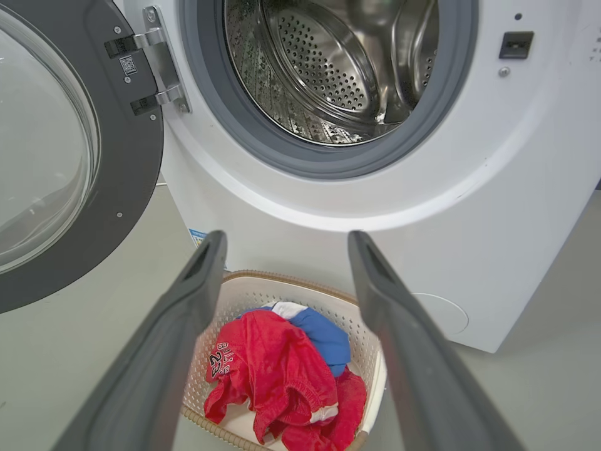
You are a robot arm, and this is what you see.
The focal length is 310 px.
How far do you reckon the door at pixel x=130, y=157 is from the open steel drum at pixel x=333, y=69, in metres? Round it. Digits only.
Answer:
0.51
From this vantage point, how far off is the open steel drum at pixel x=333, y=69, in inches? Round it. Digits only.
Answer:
28
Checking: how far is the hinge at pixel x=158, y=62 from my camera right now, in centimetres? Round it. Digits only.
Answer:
41
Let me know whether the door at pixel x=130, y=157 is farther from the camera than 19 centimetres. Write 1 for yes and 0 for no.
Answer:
1
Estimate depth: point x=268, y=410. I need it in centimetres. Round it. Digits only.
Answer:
44
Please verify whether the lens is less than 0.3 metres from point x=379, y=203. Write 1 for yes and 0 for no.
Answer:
0
